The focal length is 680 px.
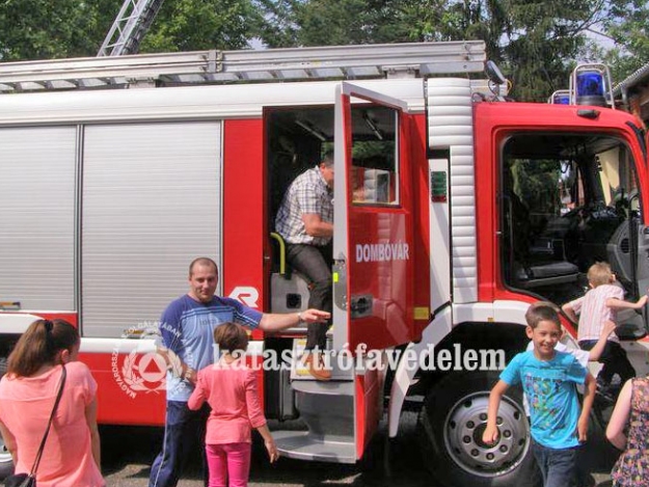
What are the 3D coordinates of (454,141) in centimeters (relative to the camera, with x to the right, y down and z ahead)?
(92, -72, 487)

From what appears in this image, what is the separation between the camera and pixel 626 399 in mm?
3412

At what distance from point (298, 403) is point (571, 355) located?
1.92m

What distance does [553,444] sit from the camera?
384 cm

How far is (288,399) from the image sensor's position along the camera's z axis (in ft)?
16.6

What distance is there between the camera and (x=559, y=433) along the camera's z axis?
12.6ft

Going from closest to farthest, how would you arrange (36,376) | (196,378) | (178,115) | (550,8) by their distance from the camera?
1. (36,376)
2. (196,378)
3. (178,115)
4. (550,8)

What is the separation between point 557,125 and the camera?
4999 mm

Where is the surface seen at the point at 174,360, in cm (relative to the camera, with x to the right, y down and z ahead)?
(-94, 74, 430)

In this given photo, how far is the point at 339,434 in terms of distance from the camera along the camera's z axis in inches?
188

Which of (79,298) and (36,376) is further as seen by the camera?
(79,298)

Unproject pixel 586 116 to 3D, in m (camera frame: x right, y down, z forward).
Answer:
(1.90, -0.92, 5.00)

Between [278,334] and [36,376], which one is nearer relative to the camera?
[36,376]

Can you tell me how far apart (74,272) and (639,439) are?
3902 mm

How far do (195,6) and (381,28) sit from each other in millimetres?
7047

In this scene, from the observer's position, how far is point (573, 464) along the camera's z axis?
3834 millimetres

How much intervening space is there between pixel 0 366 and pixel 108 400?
37.5 inches

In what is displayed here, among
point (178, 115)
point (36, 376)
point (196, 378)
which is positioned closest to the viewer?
point (36, 376)

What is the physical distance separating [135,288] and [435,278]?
220cm

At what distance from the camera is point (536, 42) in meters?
21.1

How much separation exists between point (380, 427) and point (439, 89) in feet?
10.5

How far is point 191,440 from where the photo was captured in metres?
4.43

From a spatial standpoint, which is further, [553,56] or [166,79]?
[553,56]
